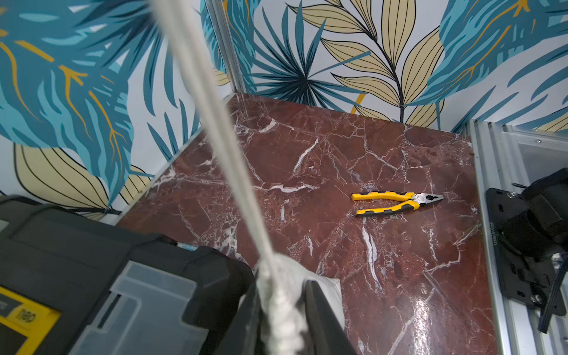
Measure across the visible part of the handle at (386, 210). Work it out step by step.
Physical size ≈ 12.6 cm
Opposite edges: (355, 216), (419, 204)
Size in pixels = √((419 − 355)² + (216 − 204)²) = 65 px
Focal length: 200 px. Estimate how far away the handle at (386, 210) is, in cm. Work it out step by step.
Depth = focal length × physical size / size in pixels = 200 × 12.6 / 65 = 38.8 cm
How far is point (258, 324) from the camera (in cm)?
7.9
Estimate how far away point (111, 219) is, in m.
0.474
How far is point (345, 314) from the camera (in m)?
0.317
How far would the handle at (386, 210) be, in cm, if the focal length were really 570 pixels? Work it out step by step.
Depth = focal length × physical size / size in pixels = 570 × 12.6 / 65 = 110.5 cm
